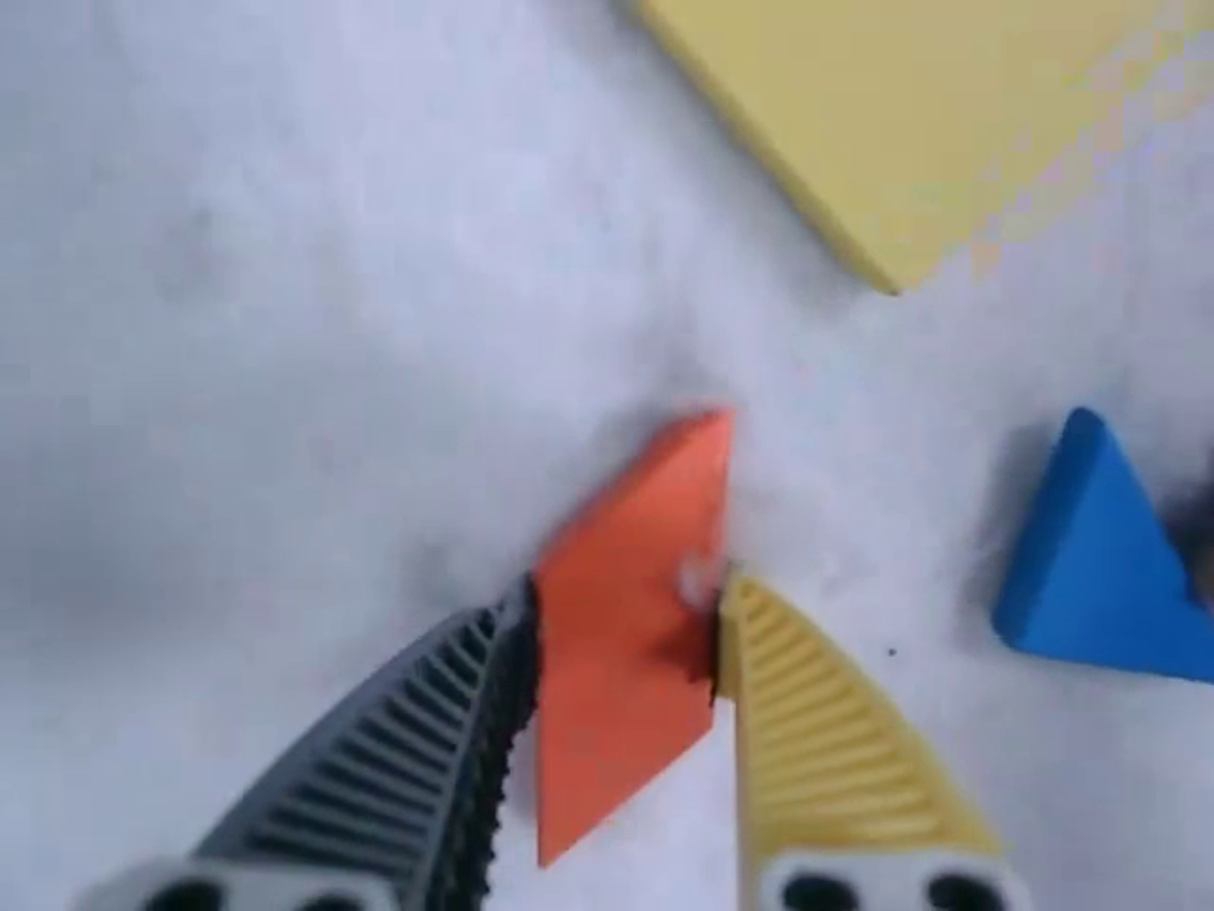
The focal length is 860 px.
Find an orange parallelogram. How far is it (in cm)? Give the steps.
Position in the image: (626, 682)
Endpoints: (541, 631), (713, 644)
Size in the image = √((713 − 541)² + (644 − 631)²) = 172 px
True size ≈ 2.3 cm
Distance from the camera = focal length × true size ÷ size in the image = 860 × 2.3 ÷ 172 = 11.5 cm
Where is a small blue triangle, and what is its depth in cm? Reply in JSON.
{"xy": [1097, 579], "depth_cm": 10.6}
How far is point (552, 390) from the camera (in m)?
0.10
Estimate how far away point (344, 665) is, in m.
0.12
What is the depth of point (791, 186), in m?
0.09
